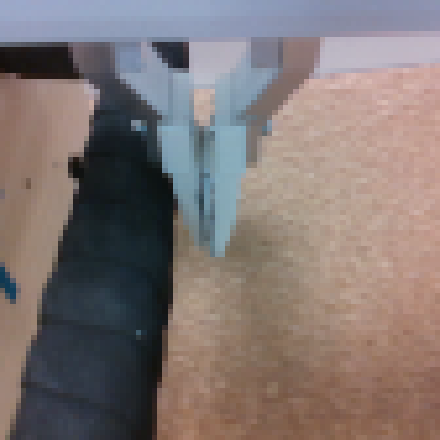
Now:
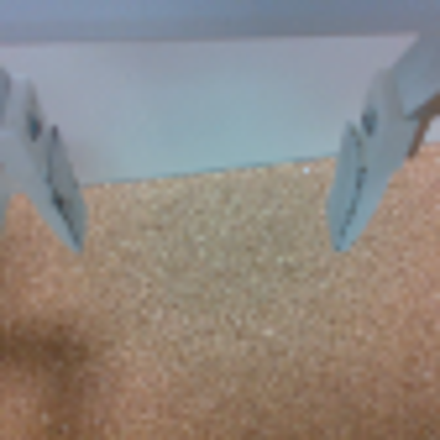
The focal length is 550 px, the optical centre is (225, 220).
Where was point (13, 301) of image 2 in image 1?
out of view
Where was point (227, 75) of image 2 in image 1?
out of view
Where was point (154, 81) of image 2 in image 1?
out of view
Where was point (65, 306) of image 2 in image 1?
out of view
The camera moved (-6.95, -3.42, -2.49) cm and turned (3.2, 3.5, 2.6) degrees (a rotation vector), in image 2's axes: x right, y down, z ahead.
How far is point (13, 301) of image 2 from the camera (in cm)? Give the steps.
Match in image 1: out of view, so can't triangulate
Estimated depth ≈ 38.8 cm
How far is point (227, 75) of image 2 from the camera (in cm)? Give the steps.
Match in image 1: out of view, so can't triangulate
Estimated depth ≈ 40.3 cm
